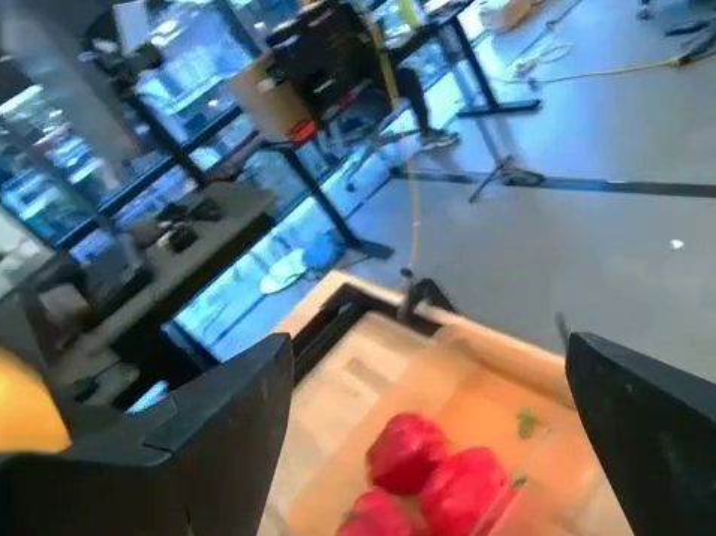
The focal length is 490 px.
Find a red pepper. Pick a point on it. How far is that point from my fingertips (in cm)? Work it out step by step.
Where the fingertips would meet: at (442, 354), depth ≈ 10.9 cm
Red pepper: at (466, 496), depth ≈ 36.7 cm
Ahead = object depth - fingertip depth = 36.7 - 10.9 = 25.8 cm
Right of the fingertips ≈ 4.3 cm
Down from the fingertips ≈ 15.2 cm
Distance = √(ahead² + right² + down²) = √(25.8² + 4.3² + 15.2²) = 30.3 cm
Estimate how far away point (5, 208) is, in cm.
253.9
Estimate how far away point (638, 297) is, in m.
1.623
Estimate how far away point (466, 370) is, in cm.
54.4
